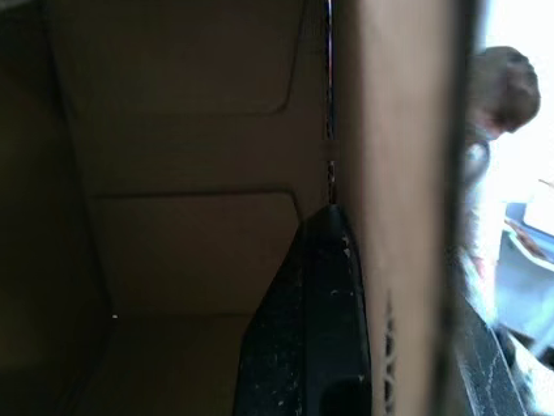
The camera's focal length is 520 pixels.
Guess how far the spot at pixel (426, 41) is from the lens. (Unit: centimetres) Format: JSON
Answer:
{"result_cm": 5.0}
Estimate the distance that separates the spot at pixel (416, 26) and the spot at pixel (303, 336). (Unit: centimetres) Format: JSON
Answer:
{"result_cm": 3.8}
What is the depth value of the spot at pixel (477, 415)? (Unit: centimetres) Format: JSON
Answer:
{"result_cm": 6.0}
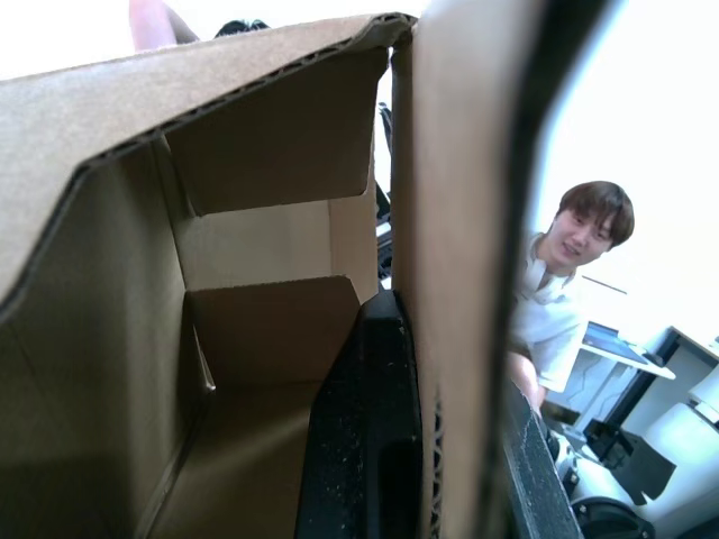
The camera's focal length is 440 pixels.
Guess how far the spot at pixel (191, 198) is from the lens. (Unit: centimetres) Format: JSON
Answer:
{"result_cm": 12.5}
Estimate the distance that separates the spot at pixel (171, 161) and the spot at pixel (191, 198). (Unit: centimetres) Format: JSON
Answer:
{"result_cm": 1.3}
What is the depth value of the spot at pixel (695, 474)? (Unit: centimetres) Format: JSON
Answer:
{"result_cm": 30.7}
